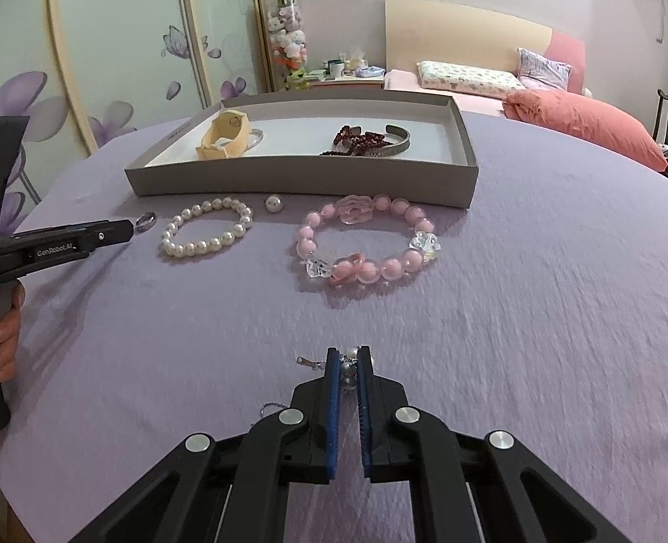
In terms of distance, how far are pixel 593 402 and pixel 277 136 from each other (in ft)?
1.217

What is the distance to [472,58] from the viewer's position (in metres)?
1.539

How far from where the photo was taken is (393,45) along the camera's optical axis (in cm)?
161.9

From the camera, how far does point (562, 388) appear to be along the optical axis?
10.9 cm

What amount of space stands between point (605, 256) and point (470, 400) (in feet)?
0.553

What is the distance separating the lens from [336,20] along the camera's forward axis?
159.1 centimetres

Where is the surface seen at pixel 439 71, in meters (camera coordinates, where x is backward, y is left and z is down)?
(-1.441, -0.606, -1.196)

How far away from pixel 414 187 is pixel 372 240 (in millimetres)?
51

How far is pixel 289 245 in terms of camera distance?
0.636ft

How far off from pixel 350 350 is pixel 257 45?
236.8 centimetres

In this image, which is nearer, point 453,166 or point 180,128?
point 453,166

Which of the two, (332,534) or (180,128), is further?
(180,128)

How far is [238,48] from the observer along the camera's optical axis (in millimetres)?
1495

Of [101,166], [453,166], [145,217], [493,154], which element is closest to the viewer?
[453,166]

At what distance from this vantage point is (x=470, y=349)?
0.434 ft

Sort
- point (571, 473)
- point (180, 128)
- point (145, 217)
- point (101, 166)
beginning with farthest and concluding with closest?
point (101, 166)
point (180, 128)
point (145, 217)
point (571, 473)

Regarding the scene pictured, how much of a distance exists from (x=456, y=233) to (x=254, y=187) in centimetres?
15.7

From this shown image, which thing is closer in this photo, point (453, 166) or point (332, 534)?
point (332, 534)

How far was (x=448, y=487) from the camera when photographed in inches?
1.87

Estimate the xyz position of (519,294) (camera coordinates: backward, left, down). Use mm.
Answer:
(-150, -106, 13)

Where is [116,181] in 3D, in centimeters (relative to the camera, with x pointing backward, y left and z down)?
(-32.8, 30.2, -12.6)

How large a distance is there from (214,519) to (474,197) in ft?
0.806

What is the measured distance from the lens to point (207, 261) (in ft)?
0.627
